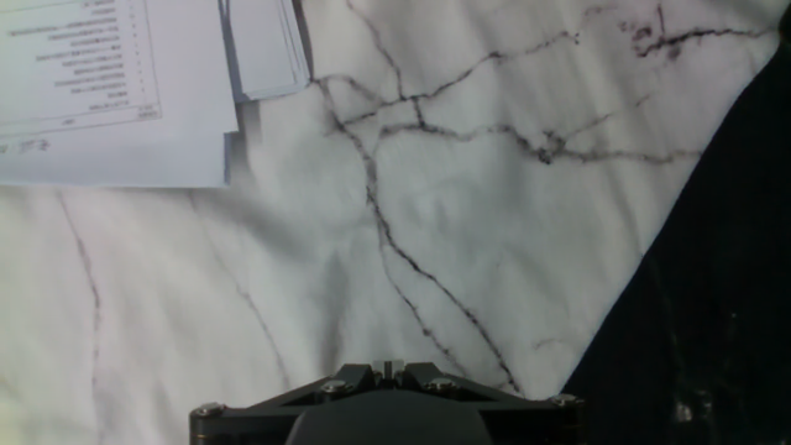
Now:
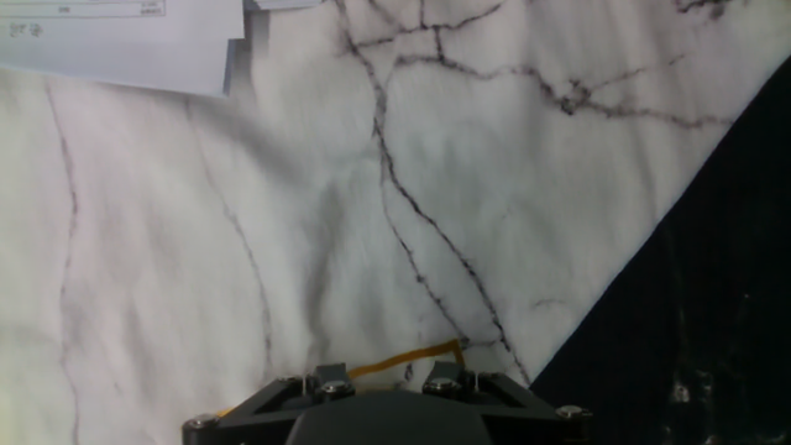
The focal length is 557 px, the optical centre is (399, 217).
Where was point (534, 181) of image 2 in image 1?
[522, 228]
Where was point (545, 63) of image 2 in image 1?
[519, 119]
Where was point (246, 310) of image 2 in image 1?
[266, 380]
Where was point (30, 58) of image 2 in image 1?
[42, 174]
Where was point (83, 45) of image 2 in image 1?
[90, 155]
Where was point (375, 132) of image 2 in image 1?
[368, 200]
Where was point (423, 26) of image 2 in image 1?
[402, 98]
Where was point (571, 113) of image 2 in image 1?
[549, 162]
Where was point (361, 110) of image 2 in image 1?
[353, 182]
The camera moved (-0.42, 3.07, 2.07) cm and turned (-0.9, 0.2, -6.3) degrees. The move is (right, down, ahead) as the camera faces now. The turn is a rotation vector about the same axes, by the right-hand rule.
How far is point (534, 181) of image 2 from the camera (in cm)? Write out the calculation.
In image 1: (522, 228)
Lens distortion: small
Corrected for the turn = (522, 228) rotated by (0.9, -0.2, 6.3) degrees = (518, 233)
Parallax in y = 233 - 181 = 52 px
Pixels from centre = 233 - 217 = 16 px
Depth = (focal length * move down - pixels from centre * move ahead) / parallax = (557 * 3.07 - 16 * 2.07) / 52 = (1709.99 - 33.12) / 52 = 1676.87 / 52 = 32.2 cm
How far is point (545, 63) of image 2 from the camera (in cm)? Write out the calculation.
In image 1: (519, 119)
Lens distortion: small
Corrected for the turn = (519, 119) rotated by (0.9, -0.2, 6.3) degrees = (528, 124)
Parallax in y = 124 - 63 = 61 px
Pixels from centre = 124 - 217 = -93 px
Depth = (focal length * move down - pixels from centre * move ahead) / parallax = (557 * 3.07 - (-93) * 2.07) / 61 = (1709.99 - (-192.51)) / 61 = 1902.5 / 61 = 31.2 cm
